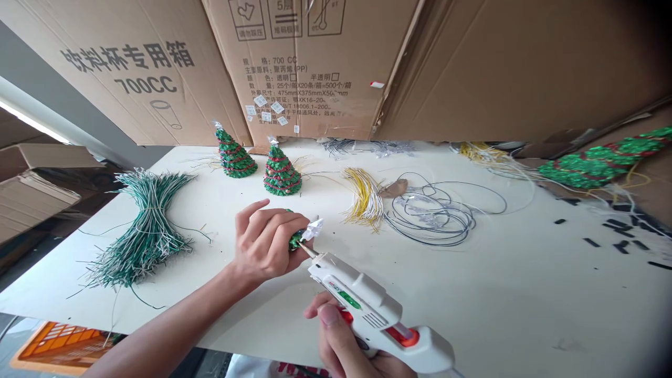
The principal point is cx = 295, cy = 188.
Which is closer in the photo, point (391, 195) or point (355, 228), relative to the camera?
point (355, 228)

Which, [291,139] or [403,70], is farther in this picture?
[291,139]

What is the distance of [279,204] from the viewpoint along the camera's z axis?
39.8cm

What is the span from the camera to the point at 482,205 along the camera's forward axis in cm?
36.2

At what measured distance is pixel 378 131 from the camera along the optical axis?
1.489 feet

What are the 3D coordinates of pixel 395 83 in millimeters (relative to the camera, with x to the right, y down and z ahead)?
(209, -290, 343)

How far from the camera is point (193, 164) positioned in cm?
51.1

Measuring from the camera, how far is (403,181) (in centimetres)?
42.5

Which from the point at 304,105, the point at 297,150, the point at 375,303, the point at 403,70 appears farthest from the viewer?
the point at 297,150

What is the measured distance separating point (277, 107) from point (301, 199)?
33.2 centimetres

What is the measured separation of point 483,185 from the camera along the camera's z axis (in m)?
0.405

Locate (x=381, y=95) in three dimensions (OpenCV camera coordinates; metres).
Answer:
(0.189, -0.270, 0.362)

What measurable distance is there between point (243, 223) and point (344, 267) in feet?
0.406

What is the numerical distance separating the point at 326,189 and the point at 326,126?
0.763 ft

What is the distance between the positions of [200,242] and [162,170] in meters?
0.309

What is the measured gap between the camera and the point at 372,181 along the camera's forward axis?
435 mm

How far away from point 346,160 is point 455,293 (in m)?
0.418

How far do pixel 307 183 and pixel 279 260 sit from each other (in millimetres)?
303

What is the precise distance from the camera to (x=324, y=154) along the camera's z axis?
524 millimetres

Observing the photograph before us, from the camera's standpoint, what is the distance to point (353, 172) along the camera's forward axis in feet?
1.452

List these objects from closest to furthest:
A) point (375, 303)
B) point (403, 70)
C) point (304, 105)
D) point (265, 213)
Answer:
point (375, 303), point (265, 213), point (403, 70), point (304, 105)

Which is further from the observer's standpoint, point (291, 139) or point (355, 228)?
point (291, 139)

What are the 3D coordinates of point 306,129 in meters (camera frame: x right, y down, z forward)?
(0.029, -0.227, 0.482)
